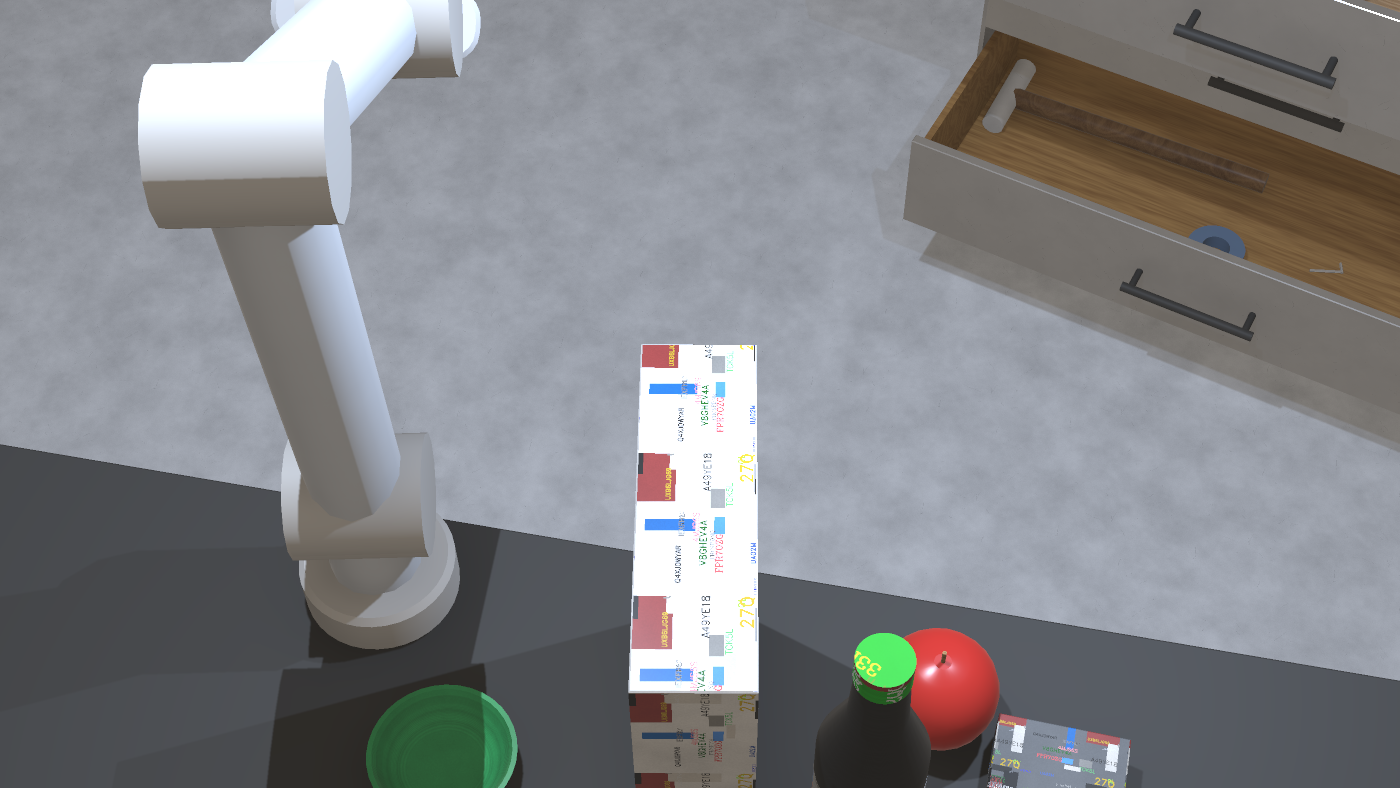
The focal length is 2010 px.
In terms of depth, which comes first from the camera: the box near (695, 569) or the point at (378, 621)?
the box near (695, 569)
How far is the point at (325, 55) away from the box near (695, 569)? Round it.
~1 ft
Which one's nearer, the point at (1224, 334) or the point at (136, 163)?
the point at (1224, 334)
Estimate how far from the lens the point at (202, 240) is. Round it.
~8 ft
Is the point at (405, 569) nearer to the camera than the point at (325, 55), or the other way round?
the point at (325, 55)
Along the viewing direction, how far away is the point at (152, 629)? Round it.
~4 ft
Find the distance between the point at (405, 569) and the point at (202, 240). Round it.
~5 ft
